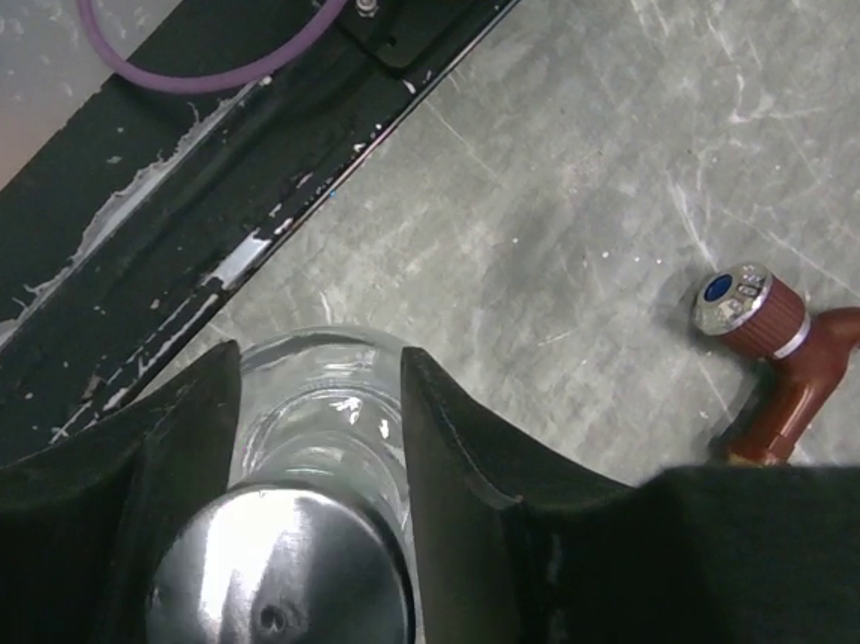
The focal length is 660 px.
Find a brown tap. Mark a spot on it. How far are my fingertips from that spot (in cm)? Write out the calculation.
Where the fingertips would meet: at (316, 362), depth ≈ 14.9 cm
Brown tap: at (749, 312), depth ≈ 27.9 cm
Ahead = object depth - fingertip depth = 27.9 - 14.9 = 13.0 cm
Right of the fingertips ≈ 18.1 cm
Down from the fingertips ≈ -0.5 cm
Straight-line distance = sqrt(ahead^2 + right^2 + down^2) = sqrt(13.0^2 + 18.1^2 + (-0.5)^2) = 22.3 cm
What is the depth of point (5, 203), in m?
0.326
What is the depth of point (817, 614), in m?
0.029
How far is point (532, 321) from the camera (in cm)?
31.8
